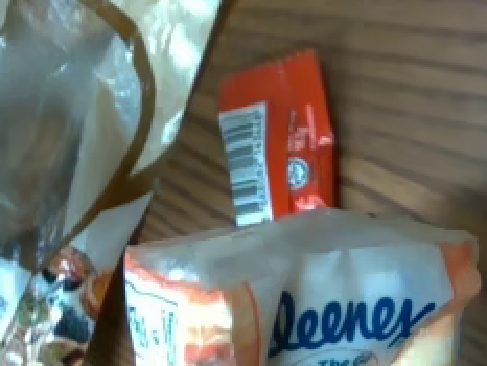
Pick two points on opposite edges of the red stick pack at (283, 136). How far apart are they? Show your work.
Real size ≈ 2.9 cm
Edge pixels: (226, 148), (331, 127)
Size in the image = √((331 − 226)² + (148 − 127)²) = 107 px
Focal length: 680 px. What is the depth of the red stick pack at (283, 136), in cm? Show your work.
Distance from the camera = focal length × real size / size in the image = 680 × 2.9 / 107 = 18.4 cm
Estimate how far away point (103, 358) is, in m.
0.233
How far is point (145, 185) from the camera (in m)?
0.212
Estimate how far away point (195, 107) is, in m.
0.200
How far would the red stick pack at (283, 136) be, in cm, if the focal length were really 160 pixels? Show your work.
Distance from the camera = focal length × real size / size in the image = 160 × 2.9 / 107 = 4.3 cm
